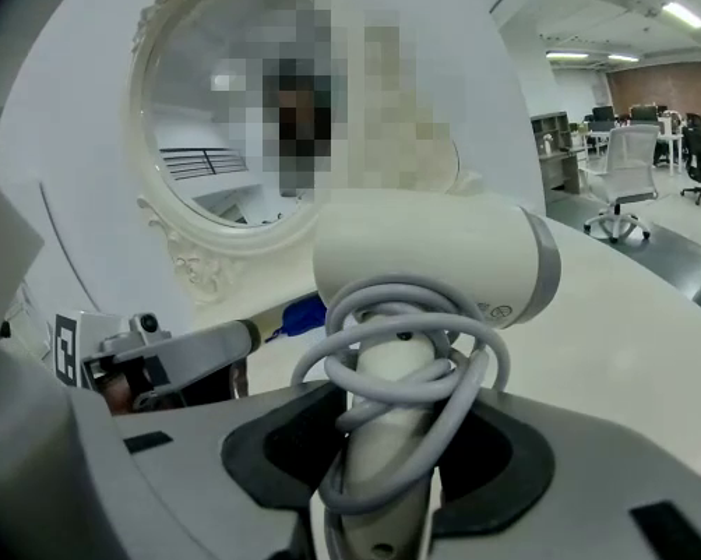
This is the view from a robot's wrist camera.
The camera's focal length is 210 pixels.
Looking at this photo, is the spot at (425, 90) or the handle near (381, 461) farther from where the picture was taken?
the spot at (425, 90)
